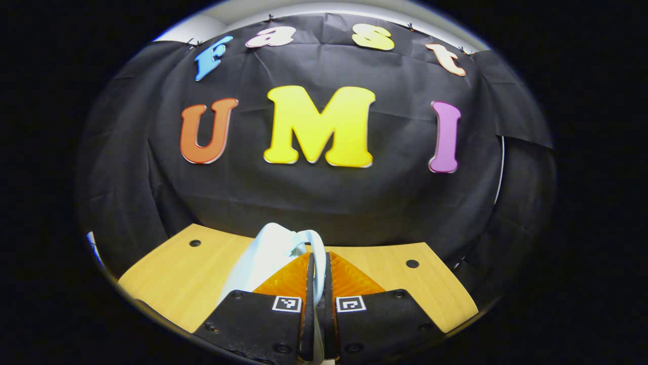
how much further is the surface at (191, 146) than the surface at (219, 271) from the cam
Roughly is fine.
0.14 m

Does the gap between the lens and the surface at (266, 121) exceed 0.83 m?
no

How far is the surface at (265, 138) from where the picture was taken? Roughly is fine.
0.47 m

